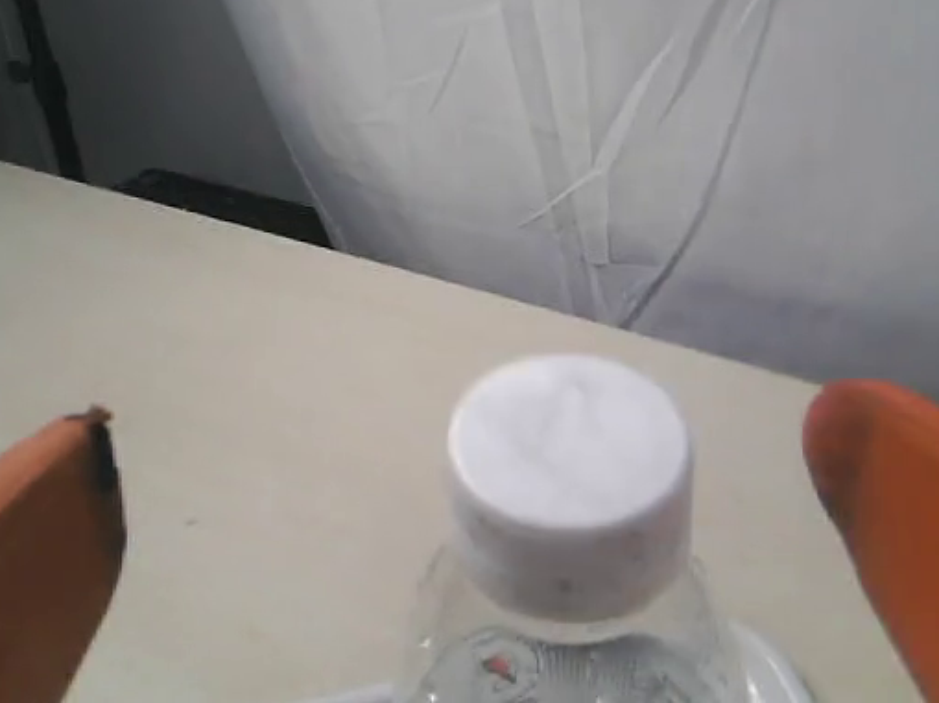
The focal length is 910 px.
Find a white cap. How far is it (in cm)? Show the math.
Location: (570, 449)
Opposite edges: (570, 357), (570, 620)
Size in pixels = 620 − 357 = 263 px
Physical size ≈ 4.1 cm
Depth = focal length × physical size / size in pixels = 910 × 4.1 / 263 = 14.2 cm
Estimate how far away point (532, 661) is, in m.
0.140
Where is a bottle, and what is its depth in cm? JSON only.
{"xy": [561, 596], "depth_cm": 13.0}
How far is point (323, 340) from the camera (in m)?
0.564
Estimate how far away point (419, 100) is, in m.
0.642
